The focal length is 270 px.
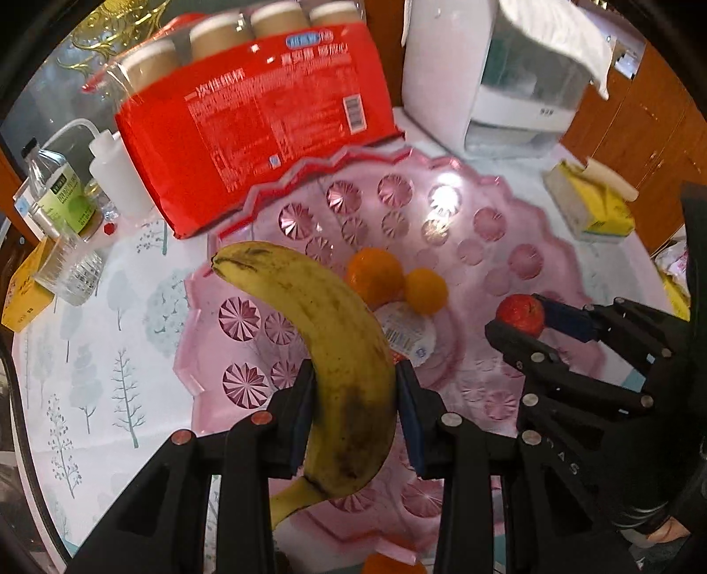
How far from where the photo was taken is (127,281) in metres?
0.221

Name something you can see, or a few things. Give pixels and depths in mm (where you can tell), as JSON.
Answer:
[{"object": "banana", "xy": [327, 349], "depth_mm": 101}, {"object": "tree-print tablecloth", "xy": [89, 353]}]

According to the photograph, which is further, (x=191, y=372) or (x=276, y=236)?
(x=276, y=236)

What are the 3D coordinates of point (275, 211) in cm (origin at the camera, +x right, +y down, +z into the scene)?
(-5.5, -6.3, 18.4)

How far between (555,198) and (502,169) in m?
0.085

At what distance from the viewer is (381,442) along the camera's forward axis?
0.094m

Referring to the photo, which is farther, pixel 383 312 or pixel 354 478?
pixel 383 312

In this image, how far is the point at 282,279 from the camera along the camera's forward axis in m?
0.108

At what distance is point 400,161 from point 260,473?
221 mm

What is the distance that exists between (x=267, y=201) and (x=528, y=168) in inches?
14.39

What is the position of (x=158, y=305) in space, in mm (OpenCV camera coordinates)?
(-182, 6, 210)

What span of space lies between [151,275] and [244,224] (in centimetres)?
14.7

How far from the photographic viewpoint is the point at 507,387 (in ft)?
0.526

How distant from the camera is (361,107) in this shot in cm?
23.5

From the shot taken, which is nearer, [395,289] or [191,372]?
[191,372]

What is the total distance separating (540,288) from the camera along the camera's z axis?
0.565 feet

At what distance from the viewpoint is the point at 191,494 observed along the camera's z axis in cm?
4.8

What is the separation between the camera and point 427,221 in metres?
0.215
